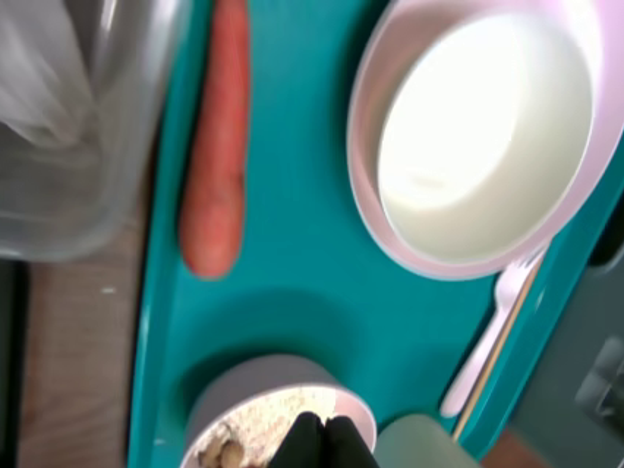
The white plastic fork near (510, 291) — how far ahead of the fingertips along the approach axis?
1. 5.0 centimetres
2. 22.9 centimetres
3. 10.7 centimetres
2
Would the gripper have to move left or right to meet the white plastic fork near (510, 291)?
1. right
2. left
1
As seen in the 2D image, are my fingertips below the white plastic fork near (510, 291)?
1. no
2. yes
2
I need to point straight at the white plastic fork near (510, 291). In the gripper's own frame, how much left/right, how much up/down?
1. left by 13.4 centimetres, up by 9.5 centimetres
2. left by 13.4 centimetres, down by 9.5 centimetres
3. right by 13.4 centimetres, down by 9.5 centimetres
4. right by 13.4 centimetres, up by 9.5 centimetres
3
